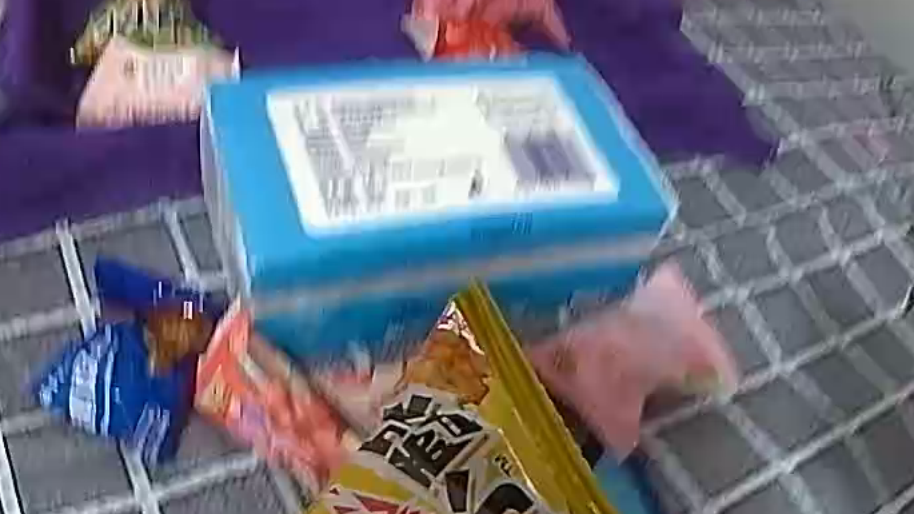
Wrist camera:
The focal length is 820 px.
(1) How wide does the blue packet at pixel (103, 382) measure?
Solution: 1.3in
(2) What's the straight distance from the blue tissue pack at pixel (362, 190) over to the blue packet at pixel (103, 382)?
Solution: 4.0in
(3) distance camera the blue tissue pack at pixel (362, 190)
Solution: 10.1in
